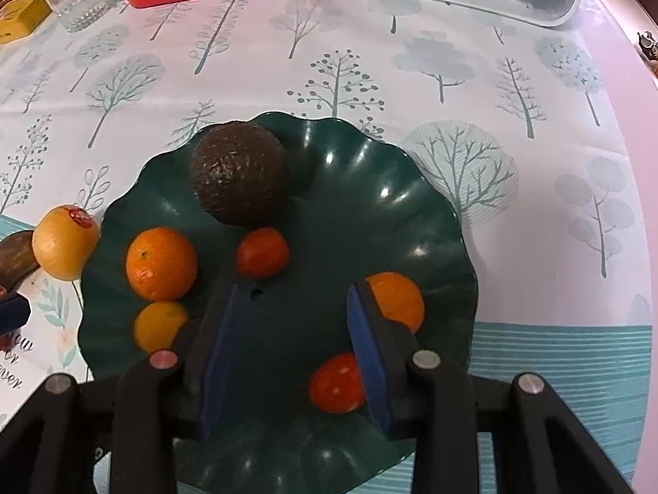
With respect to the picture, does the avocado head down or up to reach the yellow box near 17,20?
up
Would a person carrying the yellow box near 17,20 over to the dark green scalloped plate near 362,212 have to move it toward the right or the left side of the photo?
right
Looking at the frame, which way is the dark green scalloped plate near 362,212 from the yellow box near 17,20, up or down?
down
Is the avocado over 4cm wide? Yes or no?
yes
